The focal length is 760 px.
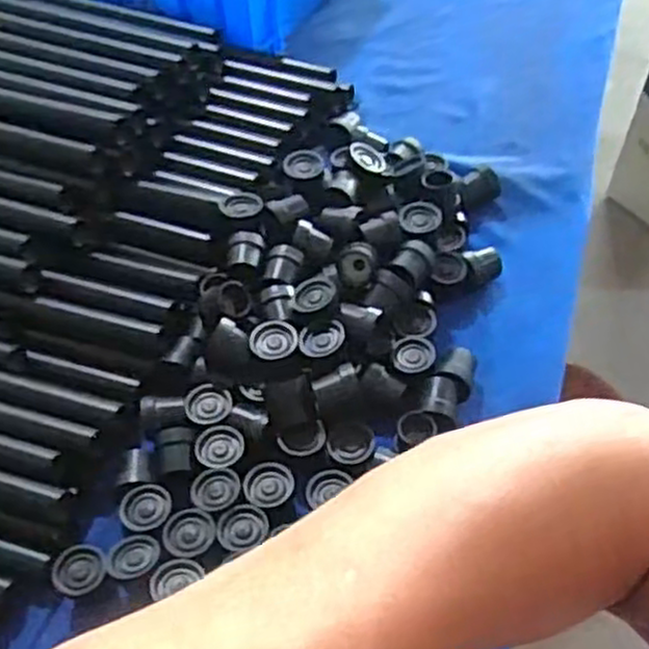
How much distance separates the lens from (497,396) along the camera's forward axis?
612 mm

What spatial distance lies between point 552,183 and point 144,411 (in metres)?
0.443

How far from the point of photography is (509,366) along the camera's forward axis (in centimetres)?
63.1

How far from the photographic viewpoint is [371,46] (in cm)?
91.0

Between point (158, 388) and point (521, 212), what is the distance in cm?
36.9

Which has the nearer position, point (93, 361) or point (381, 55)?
point (93, 361)

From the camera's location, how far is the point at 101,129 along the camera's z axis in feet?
2.301

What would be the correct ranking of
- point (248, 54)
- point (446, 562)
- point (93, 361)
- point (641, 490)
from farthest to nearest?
point (248, 54) → point (93, 361) → point (641, 490) → point (446, 562)

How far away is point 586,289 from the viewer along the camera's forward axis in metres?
1.553

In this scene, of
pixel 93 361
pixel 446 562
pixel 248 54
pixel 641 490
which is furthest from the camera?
pixel 248 54

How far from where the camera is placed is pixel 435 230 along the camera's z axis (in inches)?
25.50

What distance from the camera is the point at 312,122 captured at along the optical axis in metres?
0.779

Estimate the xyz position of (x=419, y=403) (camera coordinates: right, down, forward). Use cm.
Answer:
(7.4, 6.1, 57.9)

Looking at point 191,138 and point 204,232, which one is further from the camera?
point 191,138

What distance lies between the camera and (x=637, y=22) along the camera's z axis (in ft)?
6.662

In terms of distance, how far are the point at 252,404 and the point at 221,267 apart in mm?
137

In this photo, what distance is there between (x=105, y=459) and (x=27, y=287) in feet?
0.557

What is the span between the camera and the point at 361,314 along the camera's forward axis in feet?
1.969

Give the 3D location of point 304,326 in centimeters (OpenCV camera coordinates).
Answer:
(-1.4, 0.3, 58.9)

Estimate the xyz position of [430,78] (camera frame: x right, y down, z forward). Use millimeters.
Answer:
(117, -261, 863)

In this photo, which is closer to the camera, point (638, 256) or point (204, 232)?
point (204, 232)

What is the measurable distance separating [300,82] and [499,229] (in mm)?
261

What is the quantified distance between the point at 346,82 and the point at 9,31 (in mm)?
333
